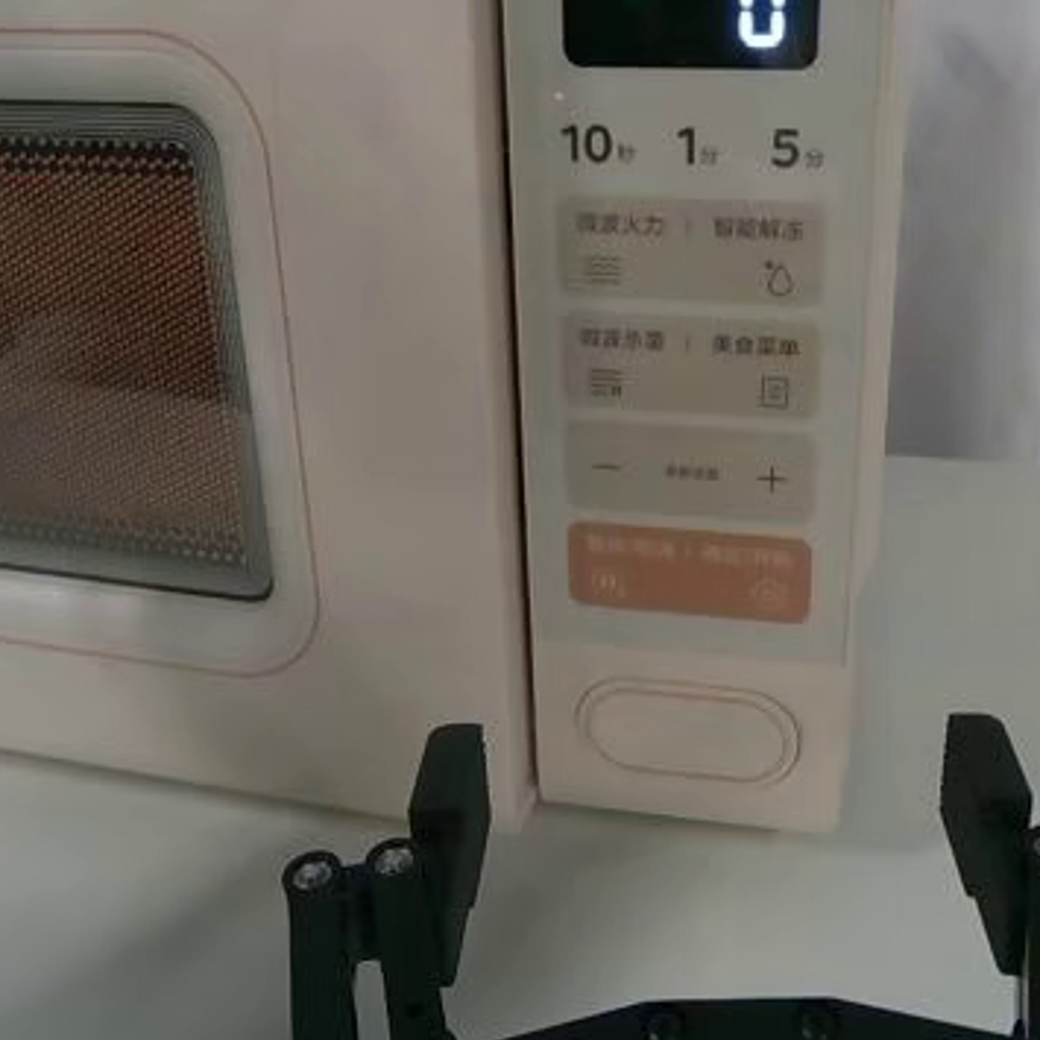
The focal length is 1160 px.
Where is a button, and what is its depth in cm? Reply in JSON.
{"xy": [651, 728], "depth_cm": 29.5}
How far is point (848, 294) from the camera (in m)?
0.248
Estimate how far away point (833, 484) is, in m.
0.263
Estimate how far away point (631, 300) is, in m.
0.257
